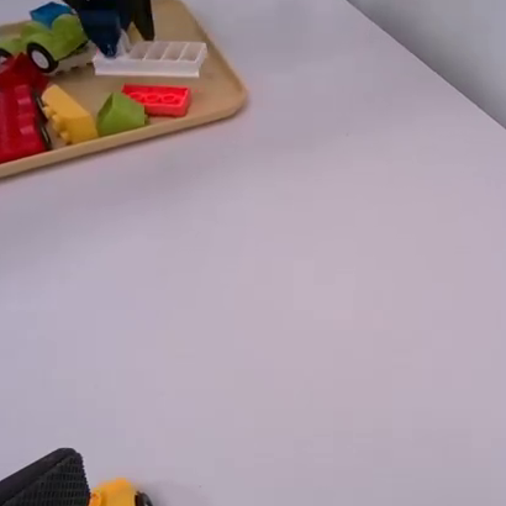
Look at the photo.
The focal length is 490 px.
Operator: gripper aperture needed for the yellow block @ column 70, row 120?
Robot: 29 mm.
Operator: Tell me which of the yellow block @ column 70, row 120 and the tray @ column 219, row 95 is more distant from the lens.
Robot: The tray.
